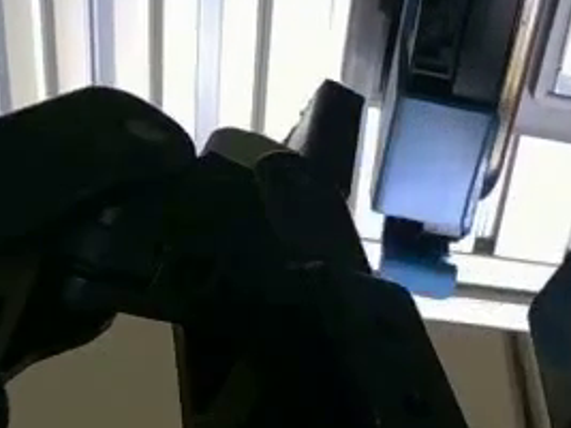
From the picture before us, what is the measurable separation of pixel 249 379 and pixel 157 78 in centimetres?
26.2

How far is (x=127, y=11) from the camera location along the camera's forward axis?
0.33 m

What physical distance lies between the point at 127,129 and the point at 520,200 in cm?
26.5

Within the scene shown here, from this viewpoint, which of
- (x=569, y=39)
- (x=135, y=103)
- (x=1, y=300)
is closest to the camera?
(x=1, y=300)

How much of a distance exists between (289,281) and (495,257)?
27.9cm

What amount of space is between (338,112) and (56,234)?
0.184 feet

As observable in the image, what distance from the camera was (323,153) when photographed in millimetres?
125

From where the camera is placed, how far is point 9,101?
356 millimetres

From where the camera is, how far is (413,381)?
0.08 m

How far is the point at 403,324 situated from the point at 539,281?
289 mm

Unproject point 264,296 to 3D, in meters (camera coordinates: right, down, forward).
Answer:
(-0.002, 0.009, 0.094)

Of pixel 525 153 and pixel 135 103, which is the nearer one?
pixel 135 103

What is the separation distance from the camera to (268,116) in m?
0.34

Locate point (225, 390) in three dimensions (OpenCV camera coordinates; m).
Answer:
(-0.007, 0.020, 0.098)

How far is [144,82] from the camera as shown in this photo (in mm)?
343

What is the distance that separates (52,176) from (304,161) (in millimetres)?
36

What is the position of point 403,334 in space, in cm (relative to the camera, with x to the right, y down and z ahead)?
(1.2, 1.2, 8.5)

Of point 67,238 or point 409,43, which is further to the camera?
point 409,43

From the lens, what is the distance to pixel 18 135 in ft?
0.31

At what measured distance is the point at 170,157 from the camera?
10.3 centimetres

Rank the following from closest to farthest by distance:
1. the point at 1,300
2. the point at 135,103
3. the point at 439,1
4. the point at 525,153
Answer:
the point at 1,300 → the point at 135,103 → the point at 439,1 → the point at 525,153

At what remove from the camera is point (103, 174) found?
9.5 centimetres
